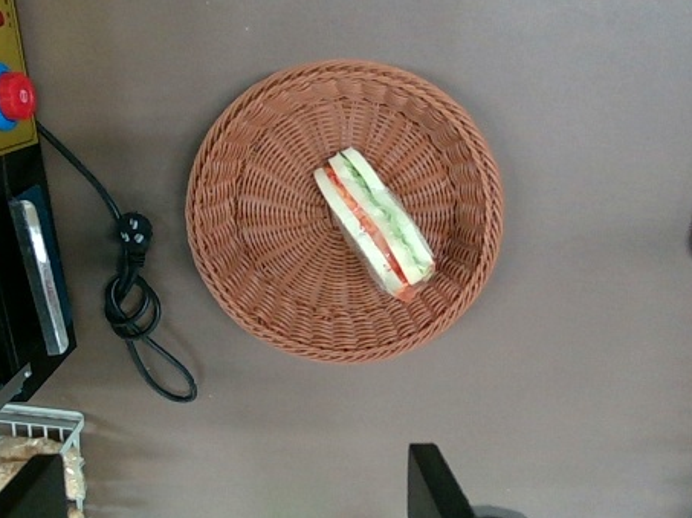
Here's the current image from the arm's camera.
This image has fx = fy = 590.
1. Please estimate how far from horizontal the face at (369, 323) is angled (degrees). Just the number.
46
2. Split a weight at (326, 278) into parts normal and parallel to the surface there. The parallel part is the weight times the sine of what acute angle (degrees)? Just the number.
3
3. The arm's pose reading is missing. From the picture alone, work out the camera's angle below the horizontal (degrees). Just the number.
70
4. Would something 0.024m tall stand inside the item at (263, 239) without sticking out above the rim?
yes
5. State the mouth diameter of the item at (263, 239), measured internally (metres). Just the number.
0.273
